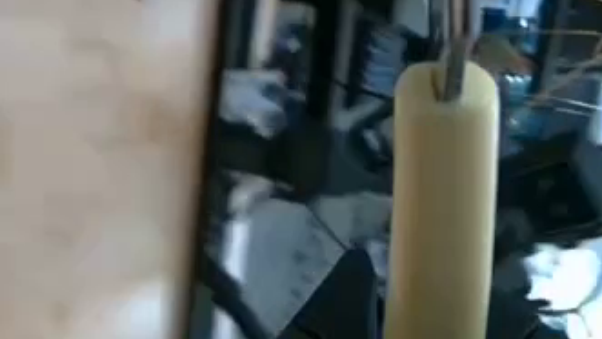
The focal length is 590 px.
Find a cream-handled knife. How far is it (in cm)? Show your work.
Pixel: (441, 254)
Endpoints: (395, 159), (495, 164)
Apparent size = √((495 − 395)² + (164 − 159)²) = 100 px
Actual size ≈ 1.1 cm
Distance from the camera = focal length × actual size ÷ apparent size = 590 × 1.1 ÷ 100 = 6.5 cm
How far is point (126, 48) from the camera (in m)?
0.457
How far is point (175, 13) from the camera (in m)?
0.522
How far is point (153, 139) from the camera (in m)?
0.525
